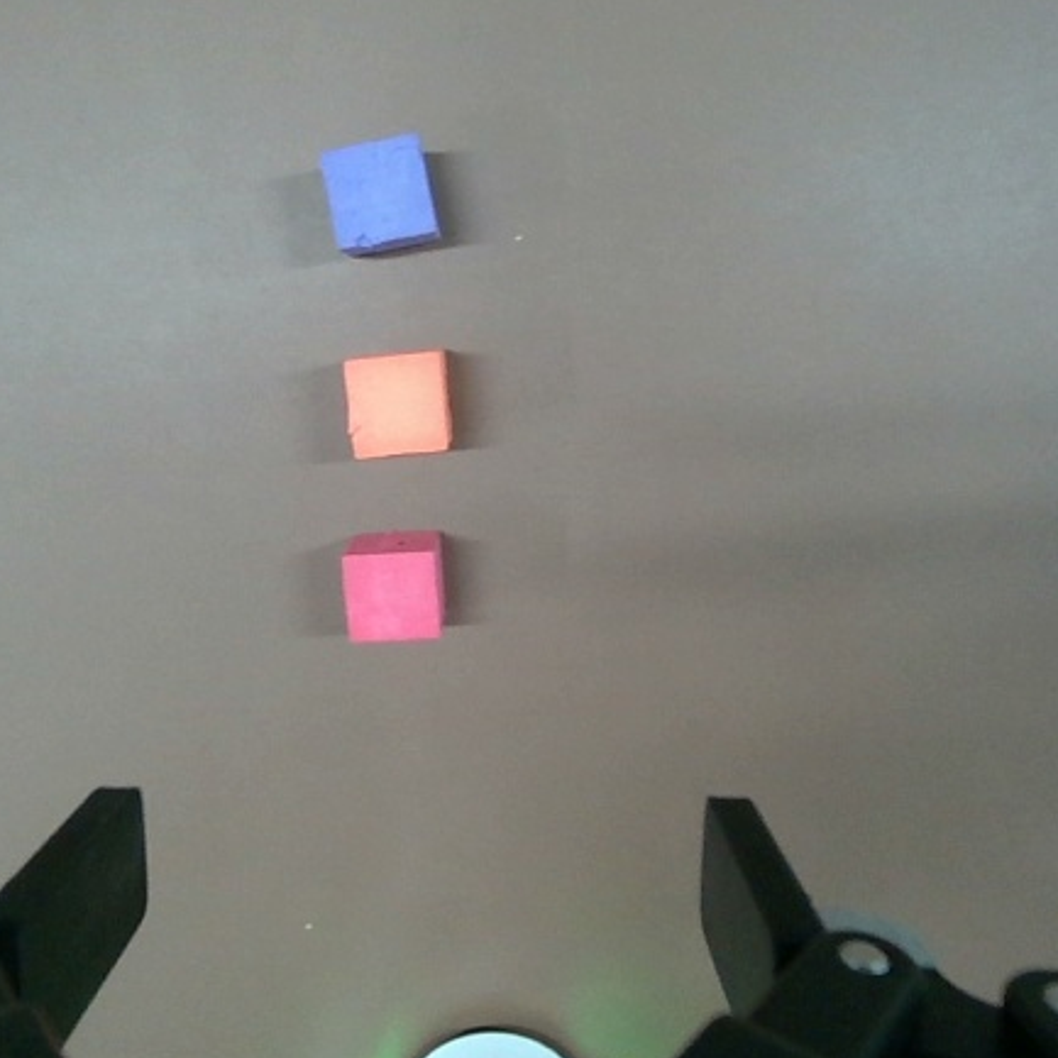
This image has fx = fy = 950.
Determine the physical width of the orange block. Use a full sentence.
The orange block is approximately 0.064 meters in width.
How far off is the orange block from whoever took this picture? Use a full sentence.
The distance between the lens and the orange block is 0.589 meters.
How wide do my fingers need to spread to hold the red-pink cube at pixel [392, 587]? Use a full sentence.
The red-pink cube at pixel [392, 587] is roughly 0.066 meters across.
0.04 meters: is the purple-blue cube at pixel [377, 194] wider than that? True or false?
true
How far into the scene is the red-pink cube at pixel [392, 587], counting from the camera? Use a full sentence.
The depth of the red-pink cube at pixel [392, 587] is 0.614 meters.
